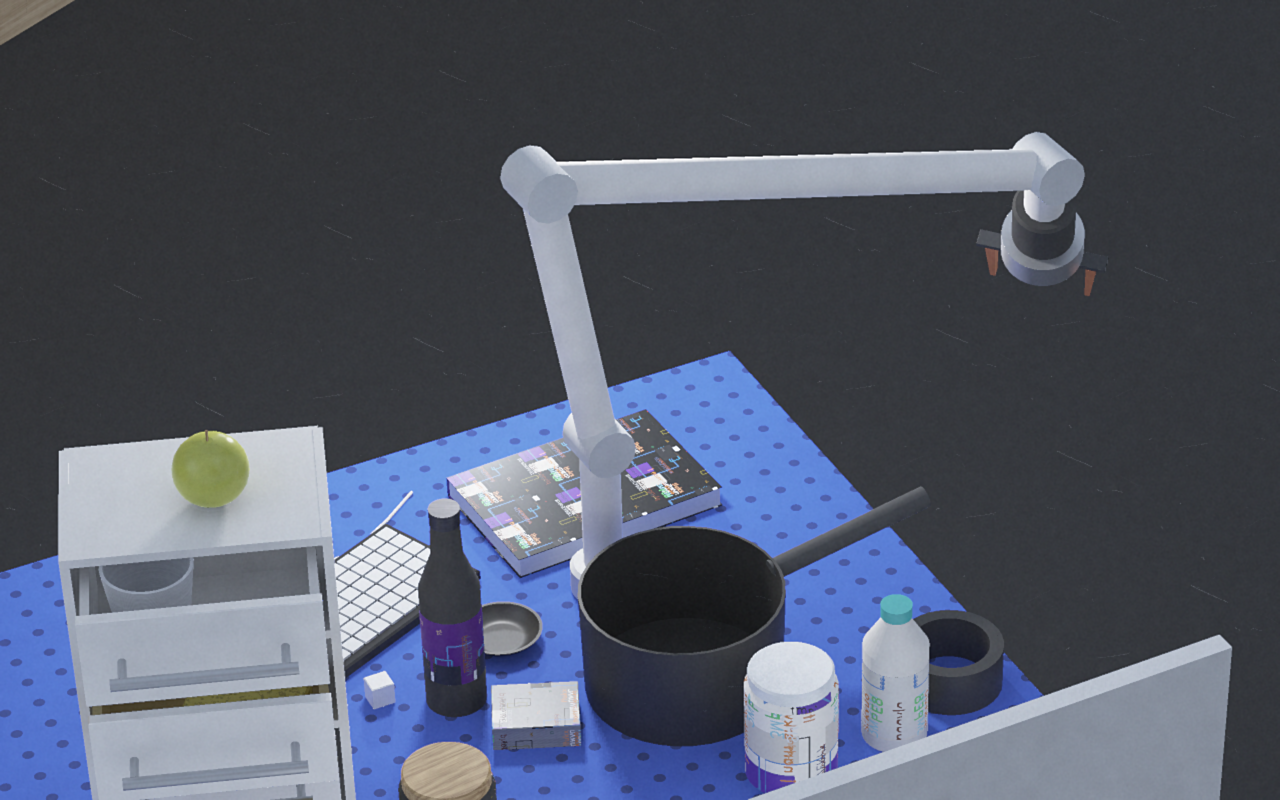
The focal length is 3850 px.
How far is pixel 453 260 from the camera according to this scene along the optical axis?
18.700 ft

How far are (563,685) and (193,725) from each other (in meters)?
0.538

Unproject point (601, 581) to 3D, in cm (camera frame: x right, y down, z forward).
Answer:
(-3.8, 17.7, 376.0)

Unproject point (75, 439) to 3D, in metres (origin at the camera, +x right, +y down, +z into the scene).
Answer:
(-0.784, 0.055, 5.357)

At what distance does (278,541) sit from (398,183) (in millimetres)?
2638

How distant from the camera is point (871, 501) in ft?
17.043

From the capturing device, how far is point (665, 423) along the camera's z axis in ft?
13.490

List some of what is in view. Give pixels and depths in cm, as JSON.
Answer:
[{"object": "book", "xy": [548, 495], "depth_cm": 397.3}]

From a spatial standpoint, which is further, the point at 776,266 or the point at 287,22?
the point at 287,22

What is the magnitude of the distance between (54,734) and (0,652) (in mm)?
145

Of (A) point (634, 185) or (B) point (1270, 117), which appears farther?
(B) point (1270, 117)

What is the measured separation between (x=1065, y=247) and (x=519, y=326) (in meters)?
1.815

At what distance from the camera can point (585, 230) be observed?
5.757 metres

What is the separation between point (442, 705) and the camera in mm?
3721

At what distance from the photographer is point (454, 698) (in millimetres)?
3713

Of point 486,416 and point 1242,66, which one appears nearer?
point 486,416

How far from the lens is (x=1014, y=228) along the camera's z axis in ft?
12.576

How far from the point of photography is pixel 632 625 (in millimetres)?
3822
